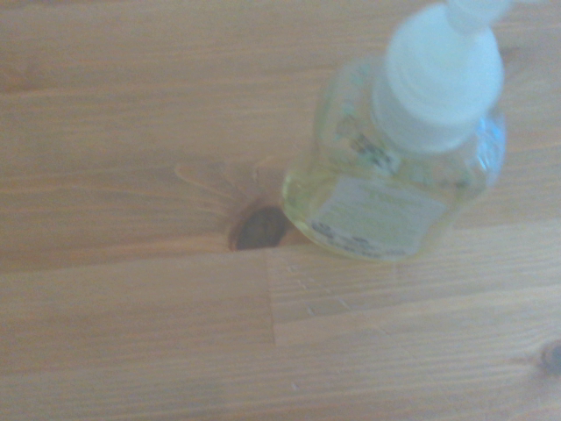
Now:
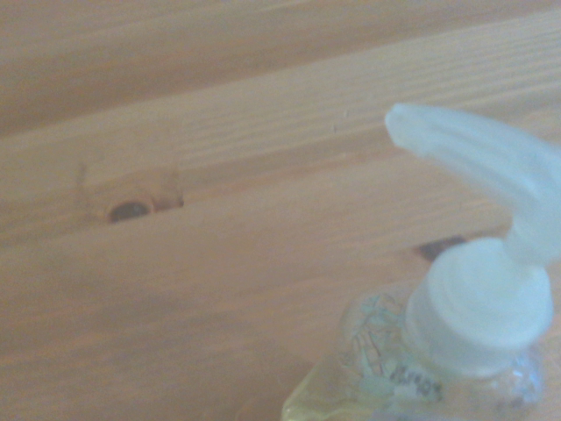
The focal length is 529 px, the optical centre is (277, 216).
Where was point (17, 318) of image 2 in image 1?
[71, 65]
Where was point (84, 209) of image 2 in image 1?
out of view
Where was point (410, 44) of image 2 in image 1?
out of view
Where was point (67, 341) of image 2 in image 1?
[112, 89]
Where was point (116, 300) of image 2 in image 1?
[159, 62]
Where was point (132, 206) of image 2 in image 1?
out of view
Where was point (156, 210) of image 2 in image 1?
out of view
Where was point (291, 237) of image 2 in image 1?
[323, 31]
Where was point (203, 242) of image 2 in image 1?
[243, 25]
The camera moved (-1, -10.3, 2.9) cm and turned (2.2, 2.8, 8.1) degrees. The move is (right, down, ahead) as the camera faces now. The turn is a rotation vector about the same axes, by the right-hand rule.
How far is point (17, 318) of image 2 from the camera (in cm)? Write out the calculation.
Same point in image 1: (71, 65)
Lens distortion: small
Without the rotation = (71, 65) rotated by (-2.2, -2.8, -8.1) degrees = (25, 116)
Disparity in y = 116 − 318 = -202 px
Pixels from centre = 116 − 216 = -100 px
Depth = (focal length × move down − pixels from centre × move ahead) / disparity = (529 × (-10.3) − (-100) × 2.9) / (-202) = (-5448.7 − (-290)) / (-202) = -5158.7 / (-202) = 25.5 cm
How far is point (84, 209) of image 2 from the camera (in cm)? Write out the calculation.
Same point in image 1: out of view, so can't triangulate
Estimated depth ≈ 27.0 cm
